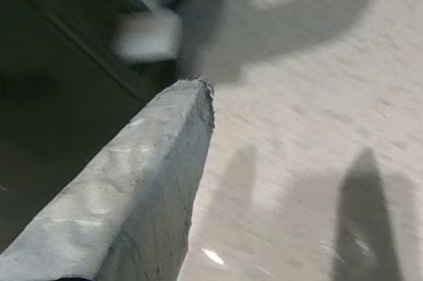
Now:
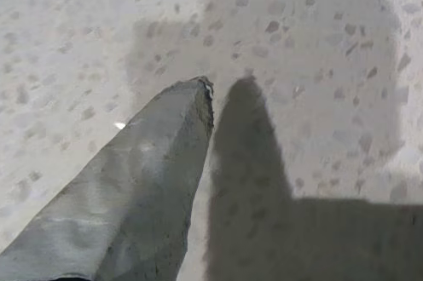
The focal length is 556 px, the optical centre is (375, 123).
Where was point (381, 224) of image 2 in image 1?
out of view
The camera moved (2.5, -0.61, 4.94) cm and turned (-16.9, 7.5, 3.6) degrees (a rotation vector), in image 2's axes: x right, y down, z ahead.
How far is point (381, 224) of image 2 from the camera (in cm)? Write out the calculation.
Match in image 1: out of view, so can't triangulate
Depth ≈ 14.2 cm
